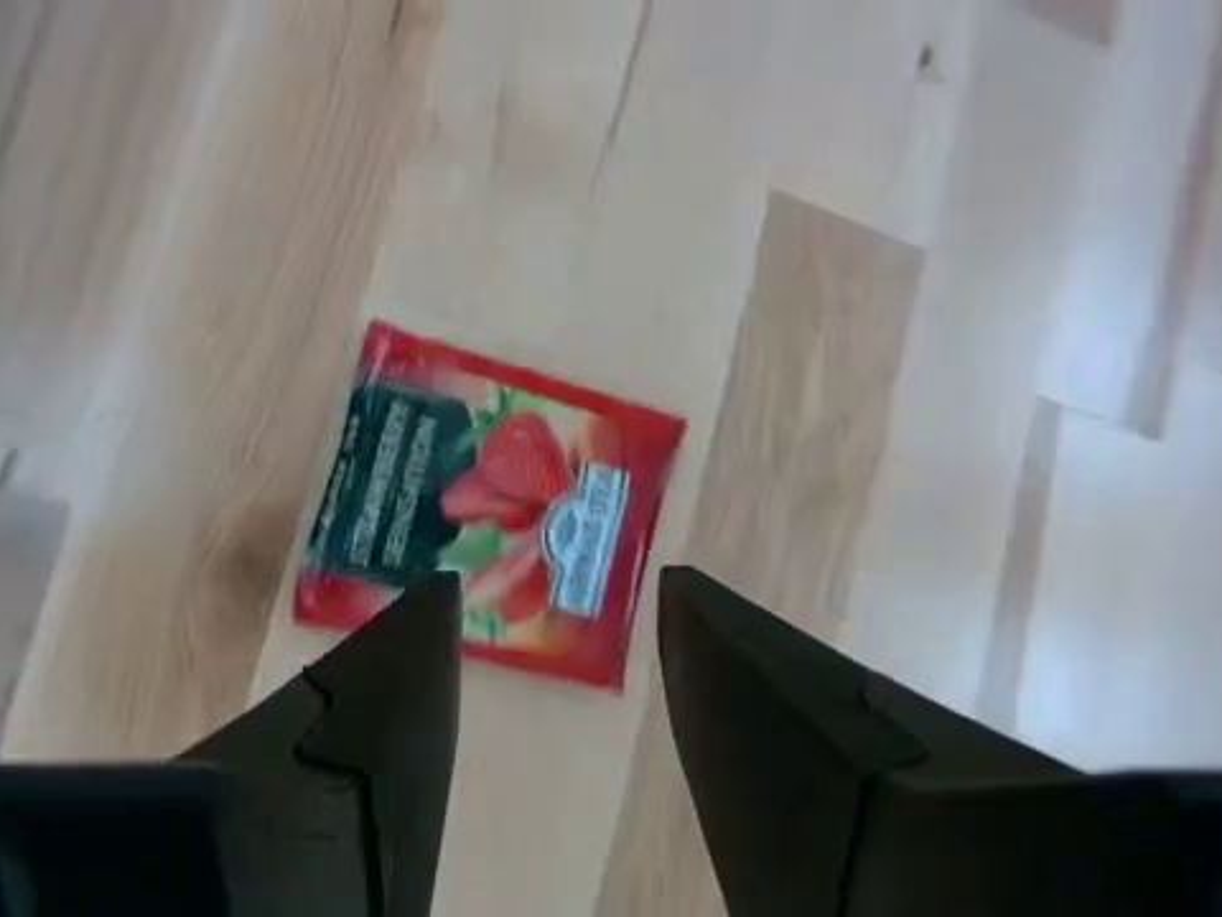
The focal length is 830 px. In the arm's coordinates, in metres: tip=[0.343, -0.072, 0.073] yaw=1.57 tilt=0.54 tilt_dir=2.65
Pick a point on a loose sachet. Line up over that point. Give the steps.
Loose sachet: at (487, 541)
Where the gripper would land: (447, 593)
Gap right in the image ≈ 0.008 m
Gap up in the image ≈ 0.011 m
Image right, in the arm's axes = (cos(yaw), sin(yaw)) = (cos(1.57), sin(1.57)) = (0.001, 1.000)
Image up, in the arm's axes = (-sin(yaw), cos(yaw)) = (-1.000, 0.001)
Move = gap right × image right + gap up × image up = 0.008 × (0.001, 1.000) + 0.011 × (-1.000, 0.001) = (-0.011, 0.008) m
Goal = tip + move = (0.343, -0.072) + (-0.011, 0.008) = (0.332, -0.064) m
Distance to move = √((-0.011)² + 0.008²) = 0.014 m
Lined up already (within 0.02 m)? 0.014 < 0.02, so yes
